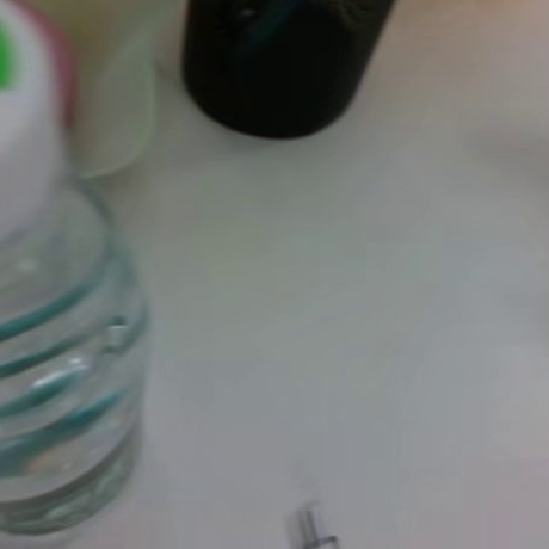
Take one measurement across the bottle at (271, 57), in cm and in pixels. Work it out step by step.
Physical size ≈ 7.2 cm
Edges: (184, 57), (369, 57)
Size in pixels = 369 − 184 = 185 px
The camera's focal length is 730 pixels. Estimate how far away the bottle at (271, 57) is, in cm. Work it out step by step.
Depth = focal length × physical size ÷ size in pixels = 730 × 7.2 ÷ 185 = 28.4 cm
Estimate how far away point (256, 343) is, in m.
0.257
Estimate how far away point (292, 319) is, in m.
0.263
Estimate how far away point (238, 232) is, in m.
0.277
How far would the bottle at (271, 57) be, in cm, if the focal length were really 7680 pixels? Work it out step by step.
Depth = focal length × physical size ÷ size in pixels = 7680 × 7.2 ÷ 185 = 298.9 cm
